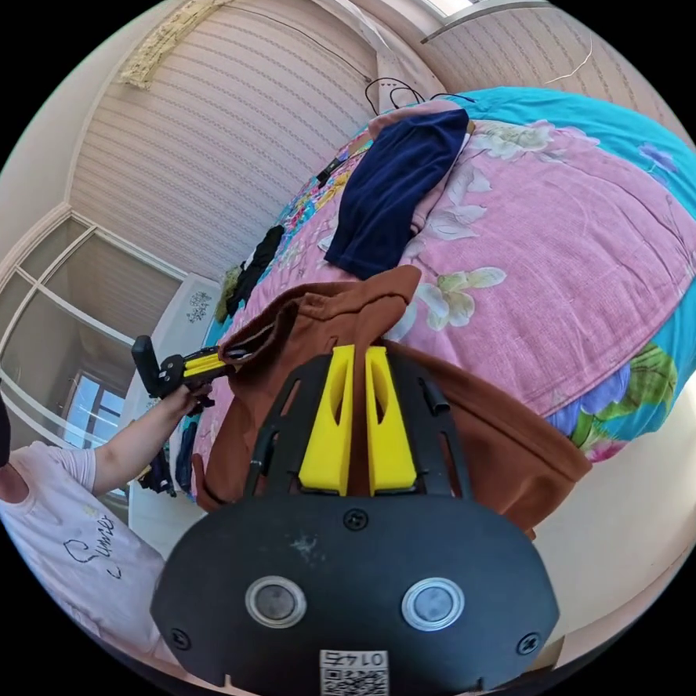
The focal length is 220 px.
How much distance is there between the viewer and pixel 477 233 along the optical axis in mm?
203

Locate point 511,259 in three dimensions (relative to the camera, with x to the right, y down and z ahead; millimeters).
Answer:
(155, -84, 164)

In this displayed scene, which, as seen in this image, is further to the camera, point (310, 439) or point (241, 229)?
point (241, 229)

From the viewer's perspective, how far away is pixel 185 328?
1.664 meters

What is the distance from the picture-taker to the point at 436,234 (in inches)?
9.72

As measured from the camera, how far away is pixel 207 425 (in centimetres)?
78.0

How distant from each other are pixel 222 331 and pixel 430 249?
143.4 centimetres

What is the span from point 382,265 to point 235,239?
210.6cm

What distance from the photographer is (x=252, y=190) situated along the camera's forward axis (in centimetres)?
150.6

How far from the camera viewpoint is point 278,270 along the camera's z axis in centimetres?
75.2

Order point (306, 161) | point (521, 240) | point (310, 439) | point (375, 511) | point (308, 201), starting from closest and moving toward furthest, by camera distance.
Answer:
point (375, 511), point (310, 439), point (521, 240), point (308, 201), point (306, 161)

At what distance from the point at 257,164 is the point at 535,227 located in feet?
6.694

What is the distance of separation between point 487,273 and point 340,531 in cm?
22.5

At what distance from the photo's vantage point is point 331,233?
519 millimetres

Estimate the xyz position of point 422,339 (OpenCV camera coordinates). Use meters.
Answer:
(0.074, -0.008, 0.213)

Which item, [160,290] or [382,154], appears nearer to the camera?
[382,154]

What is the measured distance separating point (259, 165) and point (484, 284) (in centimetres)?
203.5

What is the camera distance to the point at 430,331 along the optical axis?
0.687ft

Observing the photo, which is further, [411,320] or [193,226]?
[193,226]

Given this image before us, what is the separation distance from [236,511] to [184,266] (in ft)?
8.588

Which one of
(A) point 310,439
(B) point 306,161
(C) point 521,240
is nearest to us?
(A) point 310,439

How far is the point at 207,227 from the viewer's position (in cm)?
163.7

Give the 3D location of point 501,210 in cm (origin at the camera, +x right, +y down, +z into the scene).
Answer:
(17.6, -15.9, 18.7)
